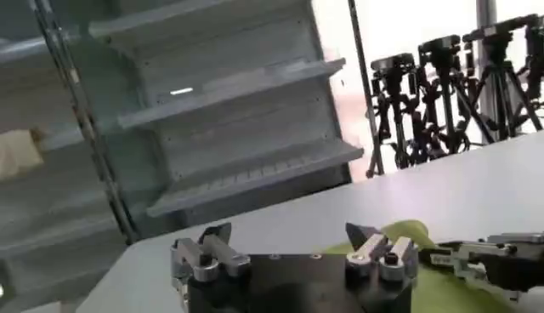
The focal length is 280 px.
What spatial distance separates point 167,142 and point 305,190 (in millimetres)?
746

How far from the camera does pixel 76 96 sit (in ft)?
2.972

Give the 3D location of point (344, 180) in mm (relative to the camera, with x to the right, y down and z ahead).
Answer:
(379, 109, 1482)

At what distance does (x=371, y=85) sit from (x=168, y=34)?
0.999 m

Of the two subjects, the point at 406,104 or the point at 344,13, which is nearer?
the point at 406,104

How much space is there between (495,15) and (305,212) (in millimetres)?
1902

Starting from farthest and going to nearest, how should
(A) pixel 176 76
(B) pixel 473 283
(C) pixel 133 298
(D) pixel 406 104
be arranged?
(A) pixel 176 76 > (D) pixel 406 104 > (C) pixel 133 298 > (B) pixel 473 283

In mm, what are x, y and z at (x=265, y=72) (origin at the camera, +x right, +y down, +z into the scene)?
(-36, -433, 1393)

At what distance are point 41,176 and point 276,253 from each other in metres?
1.473

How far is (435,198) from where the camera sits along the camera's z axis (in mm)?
486

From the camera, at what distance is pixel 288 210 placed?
0.598 meters

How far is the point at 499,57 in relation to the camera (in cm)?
129.1

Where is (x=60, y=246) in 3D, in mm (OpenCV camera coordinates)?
(-1089, 442, 1428)

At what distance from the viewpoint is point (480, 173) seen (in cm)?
53.0

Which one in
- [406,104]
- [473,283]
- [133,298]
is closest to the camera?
[473,283]

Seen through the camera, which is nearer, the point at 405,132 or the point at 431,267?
the point at 431,267

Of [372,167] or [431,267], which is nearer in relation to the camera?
[431,267]

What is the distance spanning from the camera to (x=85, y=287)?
1.452m

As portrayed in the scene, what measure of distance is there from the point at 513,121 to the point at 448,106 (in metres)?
0.307

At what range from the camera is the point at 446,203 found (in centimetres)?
46.2

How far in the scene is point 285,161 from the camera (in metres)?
1.240

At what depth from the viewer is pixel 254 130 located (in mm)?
1425

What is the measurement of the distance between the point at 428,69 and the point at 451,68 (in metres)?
0.094
